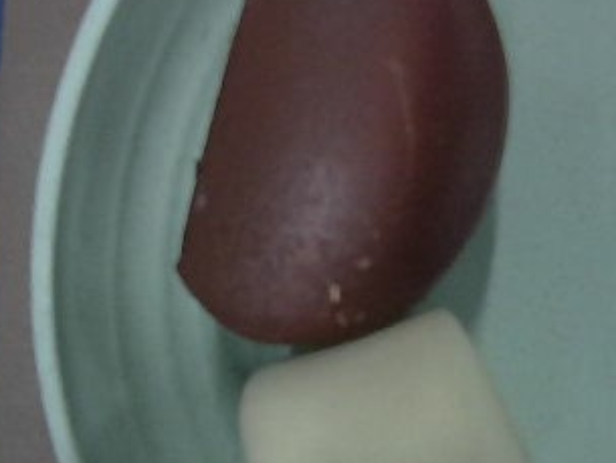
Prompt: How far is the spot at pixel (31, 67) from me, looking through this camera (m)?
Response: ~0.162 metres

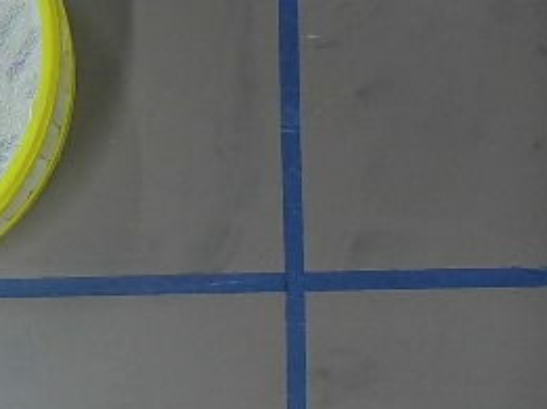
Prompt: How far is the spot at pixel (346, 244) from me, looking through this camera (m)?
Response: ~0.497 metres

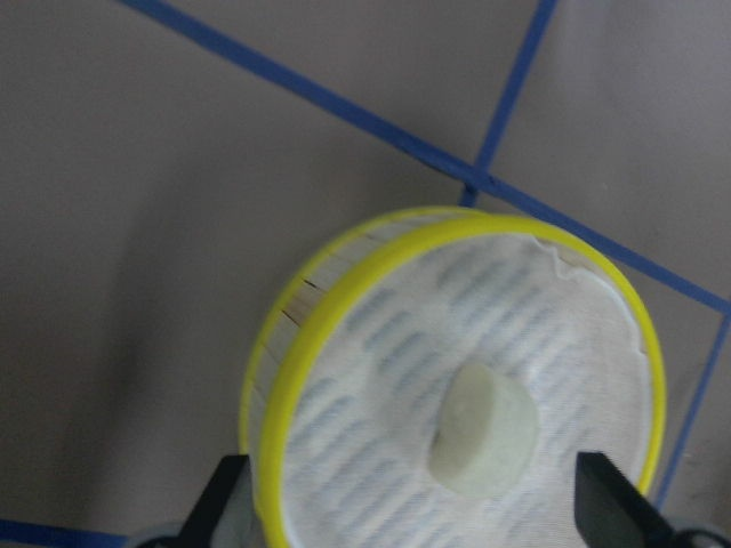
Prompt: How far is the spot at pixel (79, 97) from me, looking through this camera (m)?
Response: ~0.225 metres

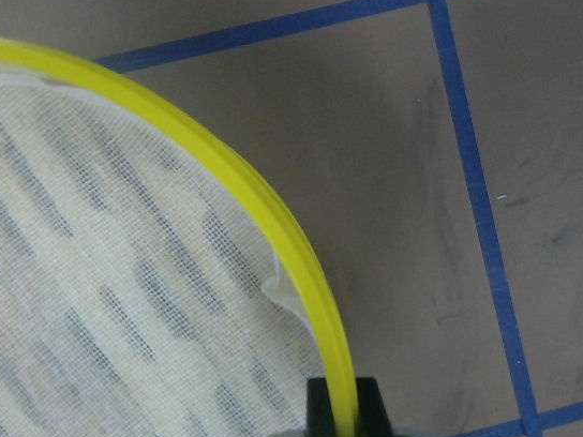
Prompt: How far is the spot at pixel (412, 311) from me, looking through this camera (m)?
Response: ~0.260 metres

